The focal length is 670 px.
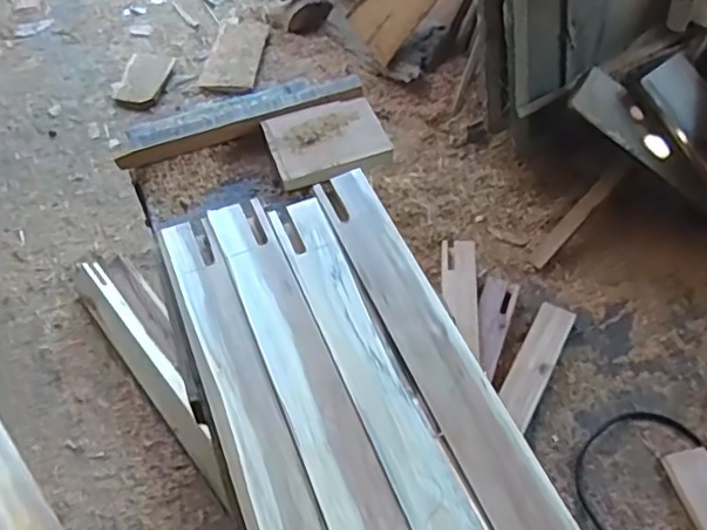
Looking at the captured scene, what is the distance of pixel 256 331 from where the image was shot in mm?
664

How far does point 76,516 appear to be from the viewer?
1094 millimetres

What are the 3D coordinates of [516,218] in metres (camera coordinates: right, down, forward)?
(0.337, -0.096, 1.384)

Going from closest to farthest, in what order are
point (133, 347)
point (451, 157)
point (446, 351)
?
1. point (446, 351)
2. point (133, 347)
3. point (451, 157)

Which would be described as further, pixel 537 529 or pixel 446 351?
pixel 446 351

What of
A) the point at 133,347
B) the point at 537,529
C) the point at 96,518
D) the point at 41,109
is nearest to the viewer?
the point at 537,529

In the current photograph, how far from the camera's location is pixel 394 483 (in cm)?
56.1

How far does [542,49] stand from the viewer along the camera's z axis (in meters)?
1.255

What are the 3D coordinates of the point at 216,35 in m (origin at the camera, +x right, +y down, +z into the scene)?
(-0.375, -0.627, 1.826)

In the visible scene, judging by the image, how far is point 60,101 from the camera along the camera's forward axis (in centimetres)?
170.0

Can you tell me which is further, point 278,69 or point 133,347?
point 278,69

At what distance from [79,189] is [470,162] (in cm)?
89.0

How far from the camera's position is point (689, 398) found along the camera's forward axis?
44.35 inches

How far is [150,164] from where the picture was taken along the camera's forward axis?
84.9 cm

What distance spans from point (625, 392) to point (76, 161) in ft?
4.215

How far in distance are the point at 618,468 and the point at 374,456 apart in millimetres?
655

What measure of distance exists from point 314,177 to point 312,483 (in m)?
0.369

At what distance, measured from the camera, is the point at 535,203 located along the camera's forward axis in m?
1.405

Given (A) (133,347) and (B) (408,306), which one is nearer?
(B) (408,306)

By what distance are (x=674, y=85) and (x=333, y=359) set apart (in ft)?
3.163

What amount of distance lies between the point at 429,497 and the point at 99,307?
937mm

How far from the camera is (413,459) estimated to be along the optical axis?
0.573 metres

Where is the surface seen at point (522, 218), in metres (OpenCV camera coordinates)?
(0.349, -0.096, 1.384)
